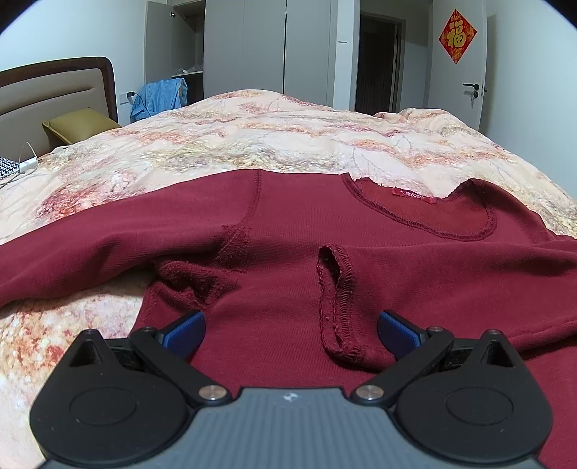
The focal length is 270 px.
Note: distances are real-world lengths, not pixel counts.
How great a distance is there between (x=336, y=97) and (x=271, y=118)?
1.90m

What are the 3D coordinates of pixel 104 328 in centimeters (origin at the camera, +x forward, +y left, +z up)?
(11.7, 10.5, -4.3)

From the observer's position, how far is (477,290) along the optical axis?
0.15 m

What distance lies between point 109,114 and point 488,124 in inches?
123.32

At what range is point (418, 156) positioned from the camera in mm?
468

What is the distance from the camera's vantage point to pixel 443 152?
1.668ft

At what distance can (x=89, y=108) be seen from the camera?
1161mm

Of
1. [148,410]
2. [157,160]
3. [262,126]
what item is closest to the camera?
[148,410]

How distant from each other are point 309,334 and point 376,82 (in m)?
4.39

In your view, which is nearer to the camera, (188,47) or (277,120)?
(277,120)

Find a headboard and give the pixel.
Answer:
[54, 94]

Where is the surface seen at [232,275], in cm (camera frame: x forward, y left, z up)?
(15.5, 3.5, -1.5)

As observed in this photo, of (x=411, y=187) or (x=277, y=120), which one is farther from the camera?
(x=277, y=120)

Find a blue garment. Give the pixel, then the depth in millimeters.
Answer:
[158, 96], 1887 millimeters

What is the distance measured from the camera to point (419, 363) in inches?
2.82

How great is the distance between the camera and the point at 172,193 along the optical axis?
0.23 m

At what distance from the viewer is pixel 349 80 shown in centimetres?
220.9

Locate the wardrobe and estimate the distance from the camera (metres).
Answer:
[245, 47], 2.042 metres

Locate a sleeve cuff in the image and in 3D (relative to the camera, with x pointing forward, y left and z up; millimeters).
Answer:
[337,299], at (141, -24, -27)

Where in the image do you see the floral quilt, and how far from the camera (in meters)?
(288, 137), 0.535 meters

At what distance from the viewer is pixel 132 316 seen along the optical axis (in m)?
0.13

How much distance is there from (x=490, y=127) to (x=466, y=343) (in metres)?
2.67

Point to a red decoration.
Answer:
(457, 36)
